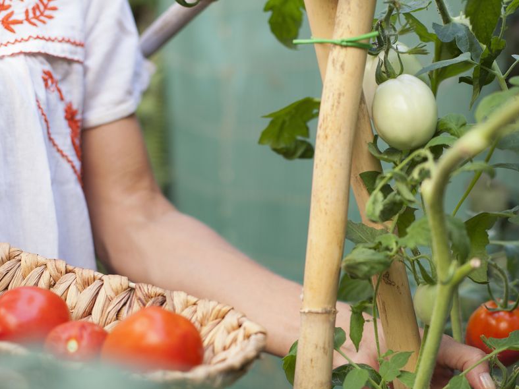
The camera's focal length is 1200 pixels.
Q: distance camera the surface at <192, 253>
(Unit: cm)
A: 150.6
Q: Camera distance of the unripe white tomato seen at <405, 112> (cm)?
A: 103.5
Q: Which is more close to camera, the surface at <75, 244> or the ripe red tomato seen at <155, 341>?
A: ripe red tomato seen at <155, 341>
Q: How much distance separates the camera from the green twist tie seen at <341, 41> (cm)?
A: 99.5
Q: Compute the depth of the surface at <482, 51> in camera coordinates. (Unit: cm)
A: 109.9
Q: Guess how far the surface at <342, 67> is from the lens. (Unit: cm)
A: 100.3
